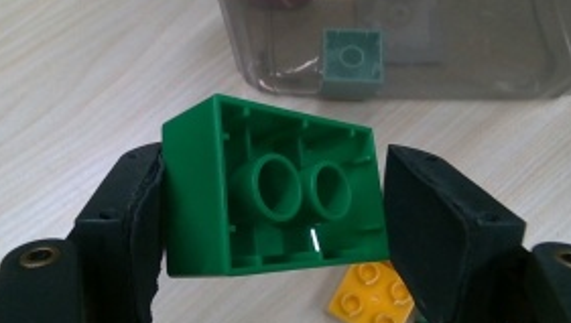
Which one is closer up, the spot at (232, 37) or the green brick at (271, 187)?
Answer:
the green brick at (271, 187)
What's the depth to the spot at (19, 143)? Give it in inches.
Answer:
9.8 inches
Is the spot at (171, 5) set back farther from the camera than the spot at (549, 303)?
Answer:
yes
What is the direct line distance between the spot at (549, 303) and the spot at (49, 256)? Give it in inches.
Answer:
2.8 inches
